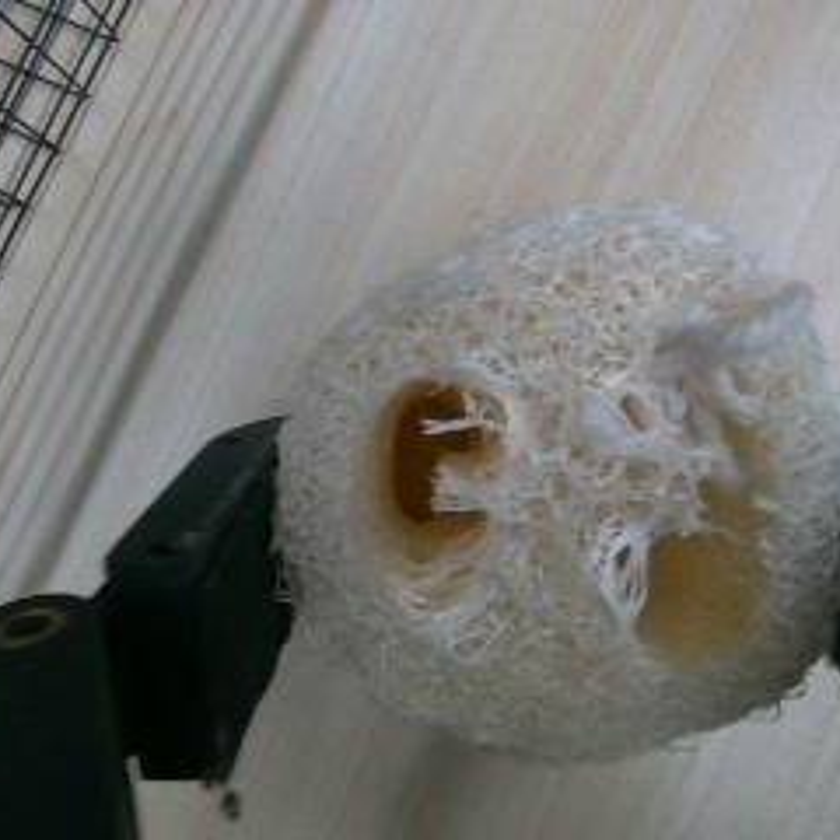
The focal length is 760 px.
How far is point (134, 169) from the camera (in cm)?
15.8
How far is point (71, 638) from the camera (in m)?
0.06
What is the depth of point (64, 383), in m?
0.16
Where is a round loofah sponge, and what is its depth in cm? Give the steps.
Pixel: (568, 481)
Edge pixels: (292, 578), (835, 404)
Apparent span = sqrt((835 - 292)**2 + (578 - 404)**2) = 570 px
True span ~ 5.1 cm
Distance from the camera = focal length * true span / apparent span = 760 * 5.1 / 570 = 6.8 cm
